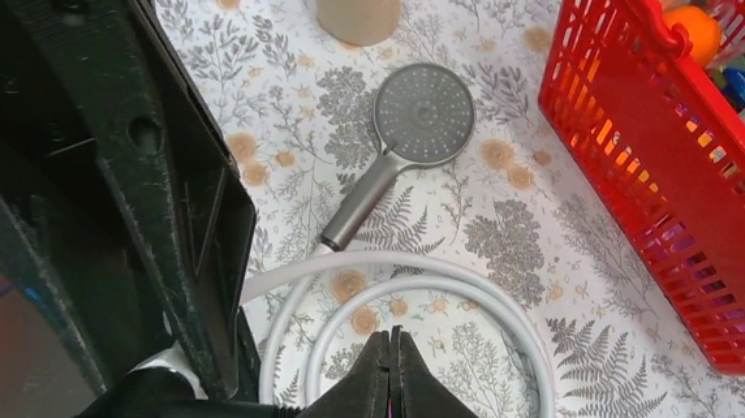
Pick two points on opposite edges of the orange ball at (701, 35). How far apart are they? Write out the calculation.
Physical size: about 6.5 cm
Endpoints: (680, 8), (716, 54)
Size in the image = sqrt((716 - 680)^2 + (54 - 8)^2) = 58 px
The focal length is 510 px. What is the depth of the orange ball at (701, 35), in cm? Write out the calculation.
Distance from the camera = focal length * physical size / size in the image = 510 * 6.5 / 58 = 57.2 cm
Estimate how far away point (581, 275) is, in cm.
56.9
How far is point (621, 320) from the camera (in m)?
0.555
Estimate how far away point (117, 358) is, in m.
0.156
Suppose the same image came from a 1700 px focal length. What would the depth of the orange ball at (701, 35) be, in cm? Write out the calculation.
Distance from the camera = focal length * physical size / size in the image = 1700 * 6.5 / 58 = 190.5 cm
